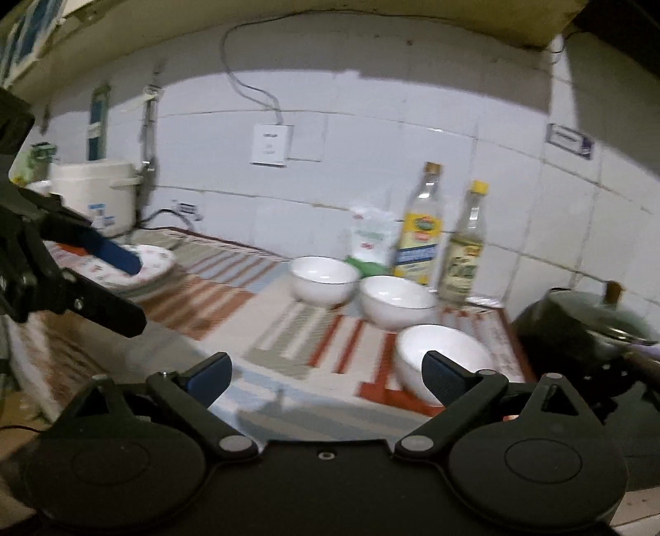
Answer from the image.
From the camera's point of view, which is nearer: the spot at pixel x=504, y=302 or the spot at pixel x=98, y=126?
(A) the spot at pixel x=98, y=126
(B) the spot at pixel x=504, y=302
B

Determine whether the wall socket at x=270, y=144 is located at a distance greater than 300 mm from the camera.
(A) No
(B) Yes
B

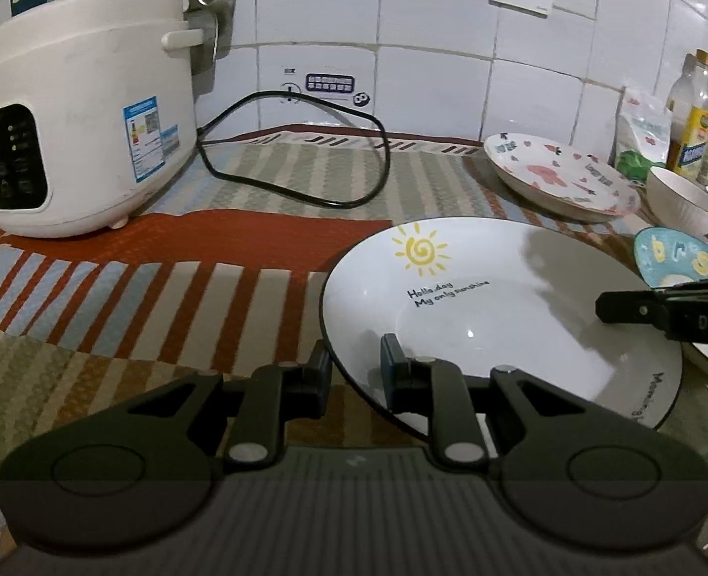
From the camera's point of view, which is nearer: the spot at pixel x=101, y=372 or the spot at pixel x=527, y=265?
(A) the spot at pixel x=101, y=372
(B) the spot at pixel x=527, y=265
A

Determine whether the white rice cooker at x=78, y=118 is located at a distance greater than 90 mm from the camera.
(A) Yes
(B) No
A

